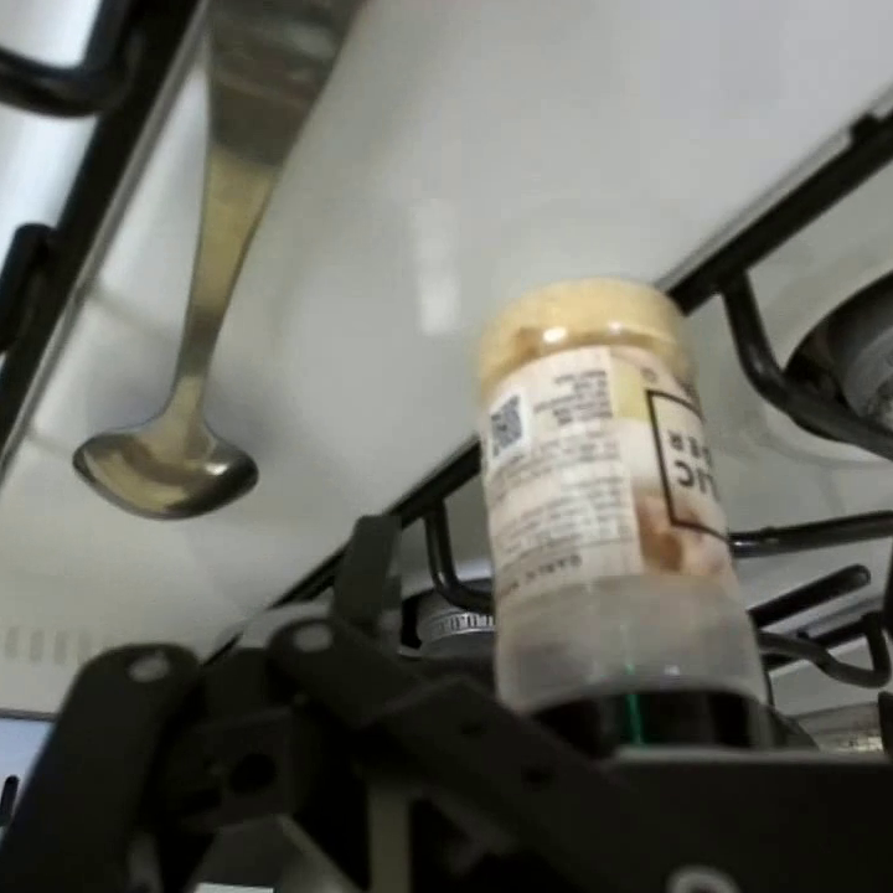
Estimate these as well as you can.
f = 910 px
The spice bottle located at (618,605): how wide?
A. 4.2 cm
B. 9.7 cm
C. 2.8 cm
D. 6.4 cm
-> A
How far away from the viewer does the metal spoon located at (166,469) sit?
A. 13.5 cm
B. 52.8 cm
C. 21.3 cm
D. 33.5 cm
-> C
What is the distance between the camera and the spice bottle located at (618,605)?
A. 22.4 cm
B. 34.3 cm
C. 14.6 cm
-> C
